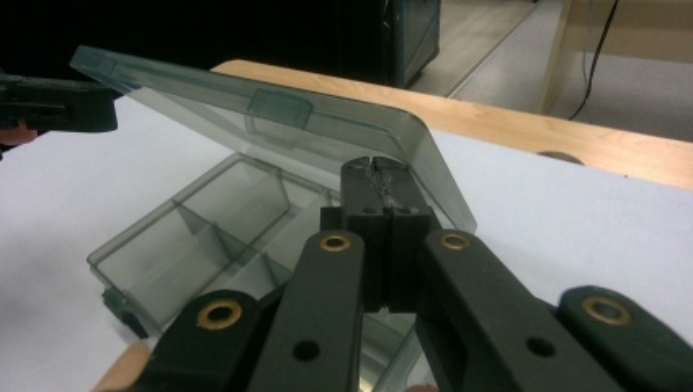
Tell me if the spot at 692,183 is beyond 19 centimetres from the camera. yes
